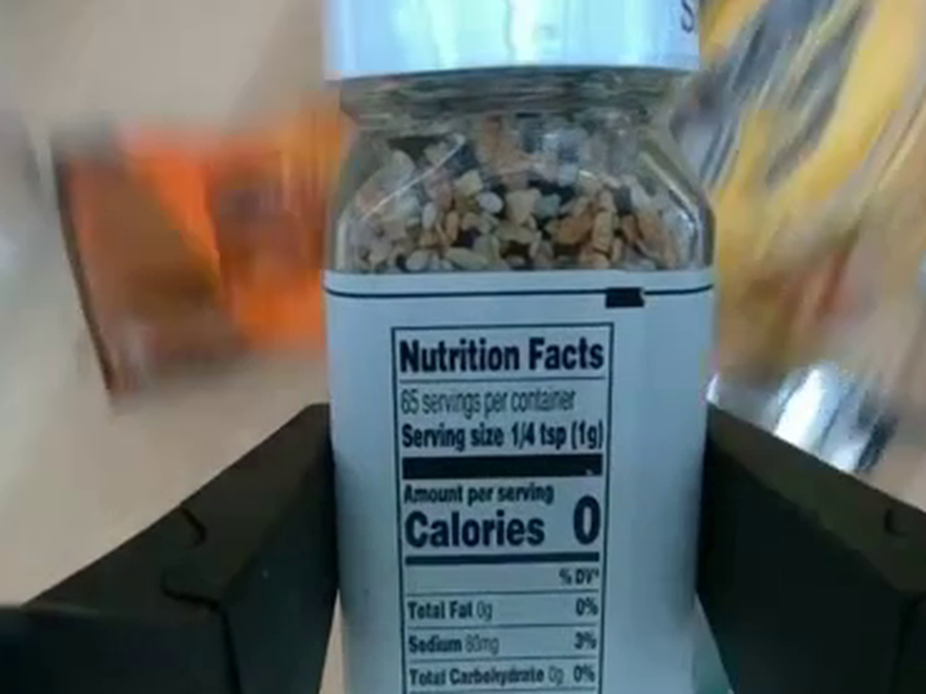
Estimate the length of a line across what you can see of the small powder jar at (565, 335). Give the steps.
Real span ≈ 4.0 cm
Opposite edges: (328, 335), (710, 335)
Span in the image = 710 − 328 = 382 px
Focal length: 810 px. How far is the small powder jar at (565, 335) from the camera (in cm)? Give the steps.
Distance = focal length × real span ÷ span in the image = 810 × 4.0 ÷ 382 = 8.5 cm
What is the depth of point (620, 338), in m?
0.082
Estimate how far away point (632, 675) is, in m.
0.087
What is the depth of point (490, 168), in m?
0.082
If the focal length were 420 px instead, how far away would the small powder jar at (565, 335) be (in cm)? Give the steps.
Distance = focal length × real span ÷ span in the image = 420 × 4.0 ÷ 382 = 4.4 cm
